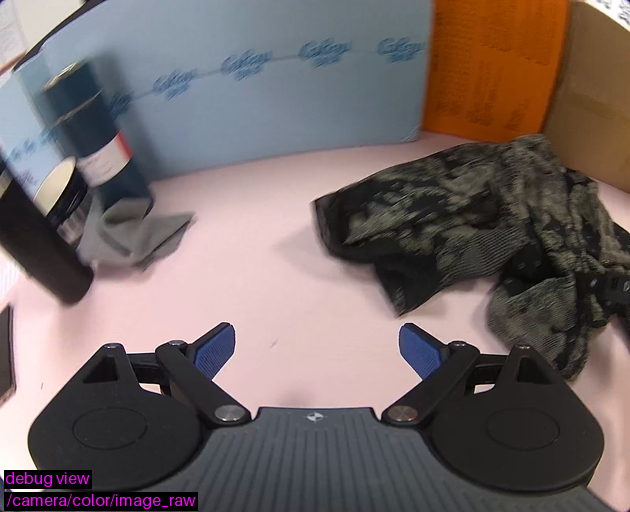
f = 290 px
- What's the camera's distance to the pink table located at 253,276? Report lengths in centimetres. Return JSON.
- {"result_cm": 27.8}
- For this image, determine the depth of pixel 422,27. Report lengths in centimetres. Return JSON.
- {"result_cm": 23.0}
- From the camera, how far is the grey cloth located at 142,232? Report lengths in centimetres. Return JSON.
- {"result_cm": 29.4}
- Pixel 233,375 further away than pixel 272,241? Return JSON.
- {"result": false}
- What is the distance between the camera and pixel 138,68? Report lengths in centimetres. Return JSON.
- {"result_cm": 24.0}
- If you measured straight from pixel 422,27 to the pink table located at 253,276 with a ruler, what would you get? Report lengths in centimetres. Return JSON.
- {"result_cm": 32.4}
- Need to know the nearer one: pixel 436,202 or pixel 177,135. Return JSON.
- {"result": "pixel 436,202"}
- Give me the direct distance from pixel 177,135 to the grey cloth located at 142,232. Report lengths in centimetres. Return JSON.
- {"result_cm": 13.5}
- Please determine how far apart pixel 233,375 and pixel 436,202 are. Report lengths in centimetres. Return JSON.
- {"result_cm": 24.3}
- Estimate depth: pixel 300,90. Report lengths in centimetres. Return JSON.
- {"result_cm": 30.0}
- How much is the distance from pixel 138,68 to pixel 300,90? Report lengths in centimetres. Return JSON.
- {"result_cm": 19.6}
